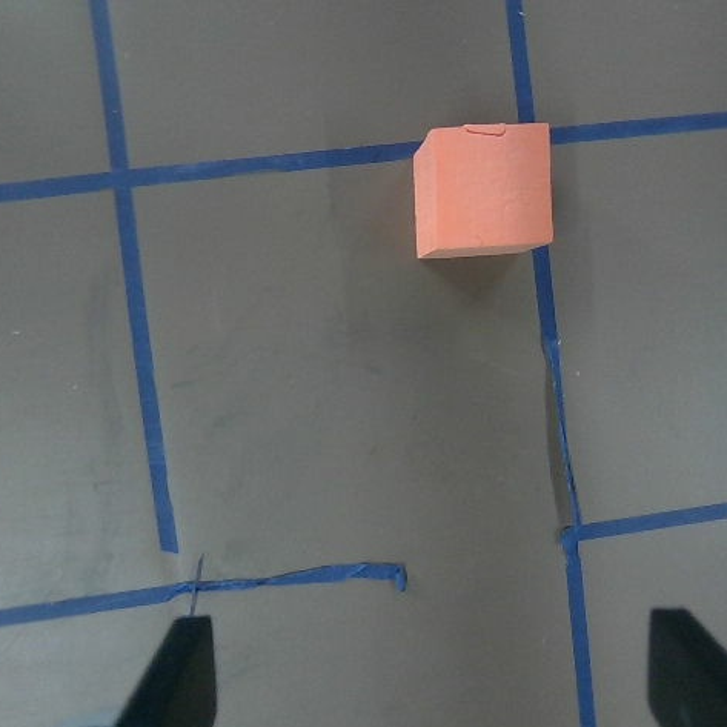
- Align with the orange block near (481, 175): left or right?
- right
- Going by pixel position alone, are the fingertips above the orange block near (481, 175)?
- no
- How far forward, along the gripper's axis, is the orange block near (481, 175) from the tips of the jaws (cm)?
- approximately 21 cm
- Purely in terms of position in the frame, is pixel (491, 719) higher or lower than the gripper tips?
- lower
